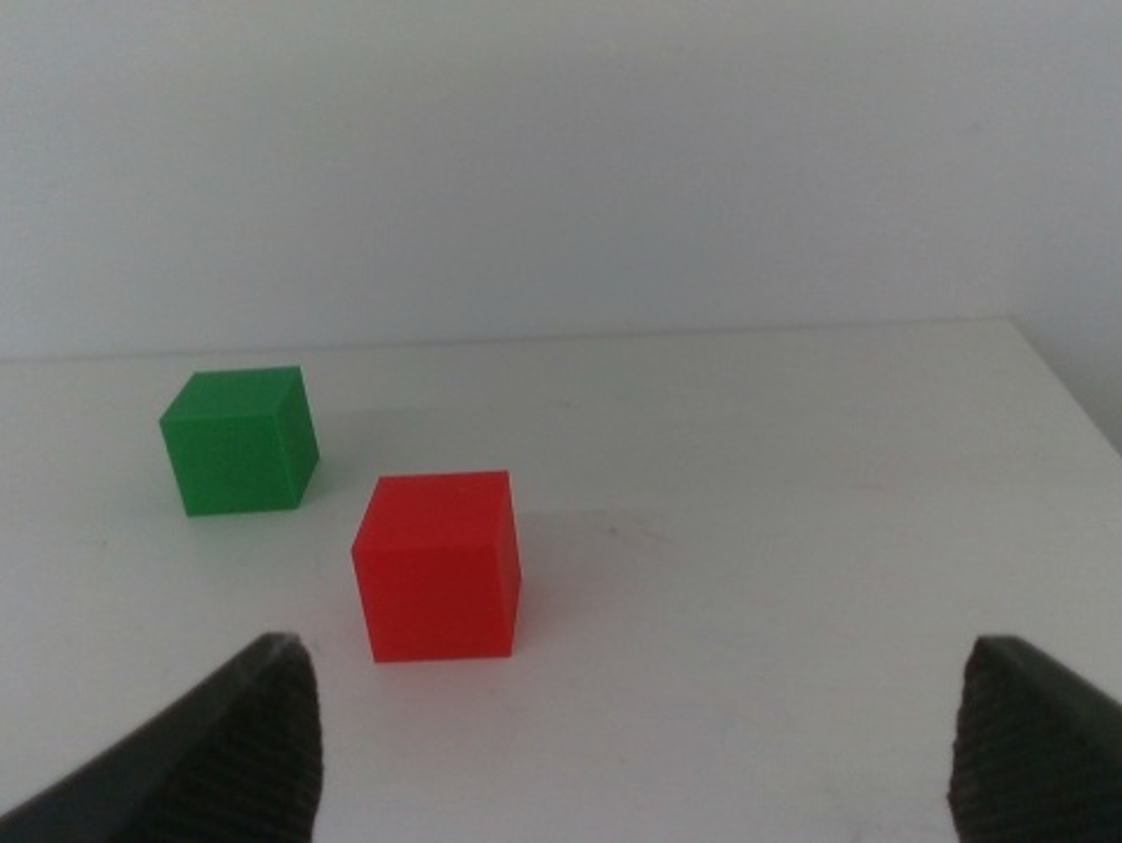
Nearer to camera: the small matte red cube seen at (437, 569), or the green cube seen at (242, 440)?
The small matte red cube, it seems.

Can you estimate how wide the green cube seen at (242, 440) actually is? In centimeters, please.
6.9 centimeters

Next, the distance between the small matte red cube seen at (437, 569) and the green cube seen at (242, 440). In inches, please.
5.9 inches

